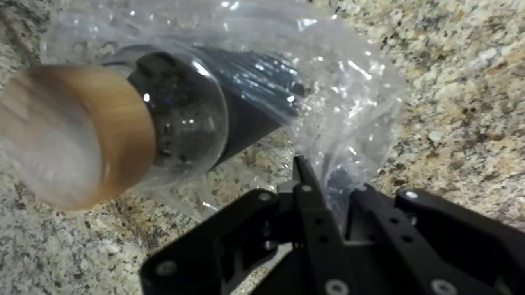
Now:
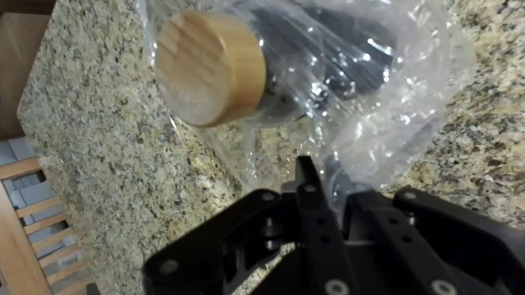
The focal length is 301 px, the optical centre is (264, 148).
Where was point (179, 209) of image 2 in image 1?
[81, 283]
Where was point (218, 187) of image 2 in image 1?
[128, 249]
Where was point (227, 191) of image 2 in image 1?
[140, 253]
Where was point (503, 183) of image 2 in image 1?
hidden
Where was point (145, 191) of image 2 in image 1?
[34, 267]
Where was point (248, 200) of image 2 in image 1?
on the gripper
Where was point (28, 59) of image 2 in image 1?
out of view
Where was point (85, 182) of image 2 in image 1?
out of view
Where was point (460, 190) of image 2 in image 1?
hidden
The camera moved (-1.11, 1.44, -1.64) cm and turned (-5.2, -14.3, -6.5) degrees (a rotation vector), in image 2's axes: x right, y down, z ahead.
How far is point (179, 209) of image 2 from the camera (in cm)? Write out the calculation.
In image 1: (81, 283)
Lens distortion: small
Without the rotation = (81, 283) rotated by (5.2, 14.3, 6.5) degrees = (165, 224)
Disparity in y = 224 - 209 = 15 px
Pixels from centre = 224 - 148 = 76 px
Depth = (focal length * move down - pixels from centre * move ahead) / disparity = (301 * 1.44 - 76 * (-1.64)) / 15 = (433.44 - (-124.64)) / 15 = 558.08 / 15 = 37.2 cm
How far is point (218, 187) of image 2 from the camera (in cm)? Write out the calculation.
In image 1: (128, 249)
Lens distortion: small
Without the rotation = (128, 249) rotated by (5.2, 14.3, 6.5) degrees = (205, 203)
Disparity in y = 203 - 187 = 16 px
Pixels from centre = 203 - 148 = 55 px
Depth = (focal length * move down - pixels from centre * move ahead) / disparity = (301 * 1.44 - 55 * (-1.64)) / 16 = (433.44 - (-90.2)) / 16 = 523.64 / 16 = 32.7 cm
